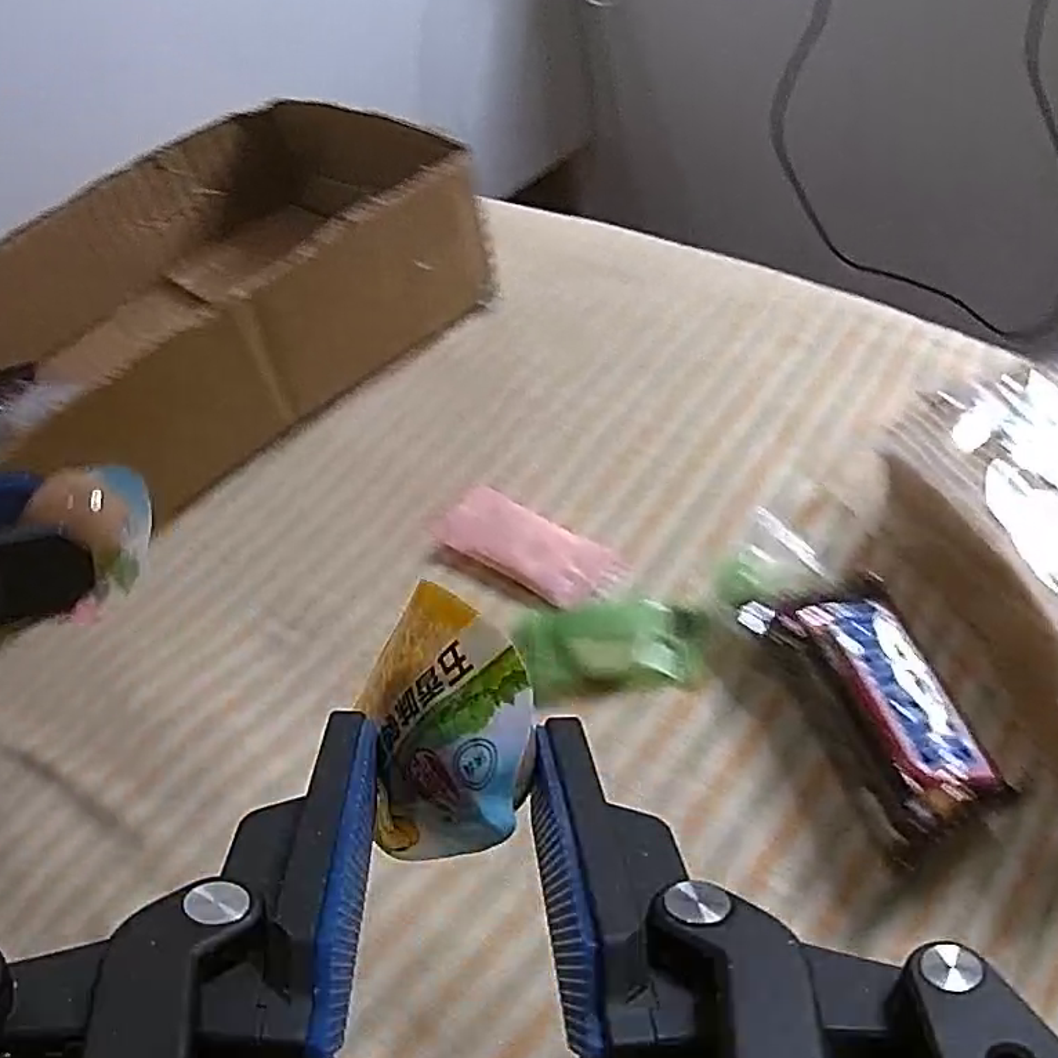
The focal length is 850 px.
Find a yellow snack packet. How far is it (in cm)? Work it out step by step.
Location: (449, 685)
Endpoints: (429, 583), (465, 852)
Apparent span = sqrt((465 - 429)^2 + (852 - 583)^2) = 271 px
Actual span ≈ 4.1 cm
Depth = focal length * actual span / apparent span = 850 * 4.1 / 271 = 12.9 cm
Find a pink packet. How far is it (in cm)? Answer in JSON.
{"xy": [564, 566], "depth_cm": 22.3}
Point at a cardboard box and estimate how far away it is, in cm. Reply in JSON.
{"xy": [303, 198], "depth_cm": 39.9}
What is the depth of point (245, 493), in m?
0.273
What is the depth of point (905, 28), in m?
0.412
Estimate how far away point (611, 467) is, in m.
0.247
